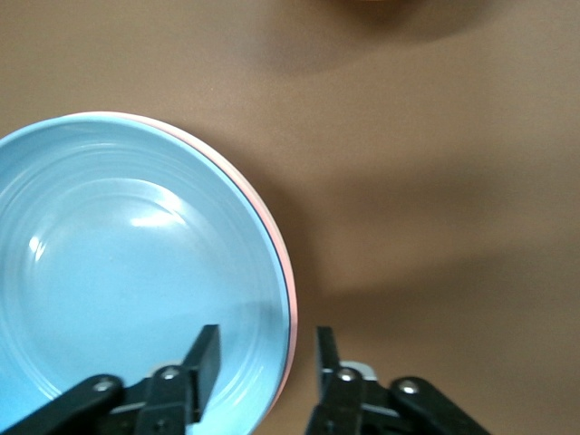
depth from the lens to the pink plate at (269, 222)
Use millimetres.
around 174 mm
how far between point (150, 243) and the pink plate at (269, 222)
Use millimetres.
around 77 mm
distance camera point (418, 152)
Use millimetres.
around 186 mm
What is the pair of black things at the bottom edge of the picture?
Your gripper's fingers
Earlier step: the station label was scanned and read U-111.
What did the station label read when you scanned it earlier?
The station label read U-111.
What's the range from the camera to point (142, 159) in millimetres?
around 185 mm
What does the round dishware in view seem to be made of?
Glossy plastic or glazed ceramic
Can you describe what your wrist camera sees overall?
A shiny light blue dish sits on top of a pink one at the left, on a plain tan surface. Two black gripper fingers reach in from the bottom, and soft shadows fall across the right side.
